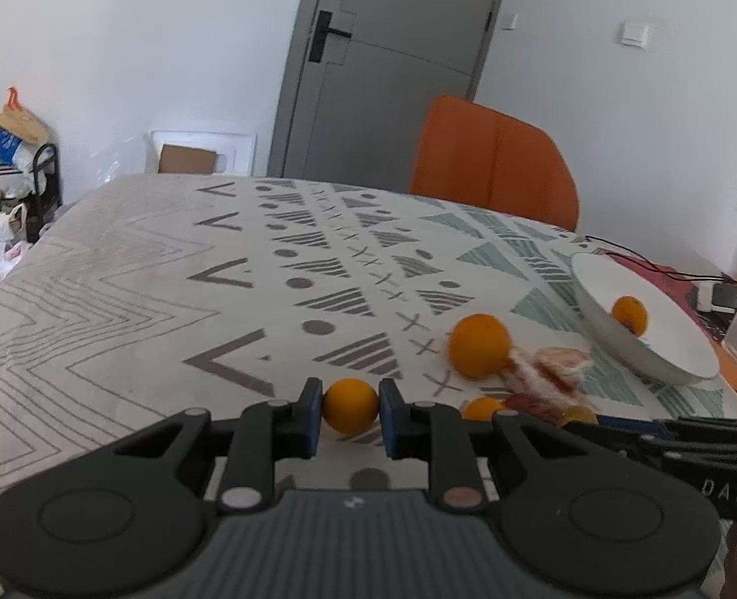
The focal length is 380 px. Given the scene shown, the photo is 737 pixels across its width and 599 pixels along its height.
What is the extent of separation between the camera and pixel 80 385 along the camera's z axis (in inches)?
5.31

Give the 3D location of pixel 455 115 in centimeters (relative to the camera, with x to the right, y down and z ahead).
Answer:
(17.9, -37.4, 69.2)

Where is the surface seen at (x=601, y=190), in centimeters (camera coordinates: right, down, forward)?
(73.1, -33.7, 98.4)

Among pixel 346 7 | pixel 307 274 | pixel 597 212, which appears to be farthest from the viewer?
pixel 346 7

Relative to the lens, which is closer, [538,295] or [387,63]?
[538,295]

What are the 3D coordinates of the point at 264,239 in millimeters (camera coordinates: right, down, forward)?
(-83, -48, 291)

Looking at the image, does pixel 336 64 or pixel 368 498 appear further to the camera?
pixel 336 64

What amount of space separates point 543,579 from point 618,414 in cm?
24.0

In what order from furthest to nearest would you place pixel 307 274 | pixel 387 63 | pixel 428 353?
pixel 387 63, pixel 307 274, pixel 428 353

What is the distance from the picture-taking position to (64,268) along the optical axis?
0.647ft

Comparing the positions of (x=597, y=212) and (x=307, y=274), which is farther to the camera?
(x=597, y=212)

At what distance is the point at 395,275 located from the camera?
0.948 ft

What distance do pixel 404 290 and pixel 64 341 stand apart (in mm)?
224

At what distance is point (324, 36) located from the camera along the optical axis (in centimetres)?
125.4

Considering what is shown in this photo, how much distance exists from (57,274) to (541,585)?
285mm

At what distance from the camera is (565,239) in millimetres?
533

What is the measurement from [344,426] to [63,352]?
0.149 metres

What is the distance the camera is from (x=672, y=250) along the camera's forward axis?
2.479ft

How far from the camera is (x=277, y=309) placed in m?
0.219

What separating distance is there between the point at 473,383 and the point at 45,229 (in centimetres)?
165.3

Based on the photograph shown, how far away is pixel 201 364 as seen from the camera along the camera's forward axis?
16.9 cm

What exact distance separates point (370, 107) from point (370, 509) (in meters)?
1.677

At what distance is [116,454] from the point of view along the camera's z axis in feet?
0.215
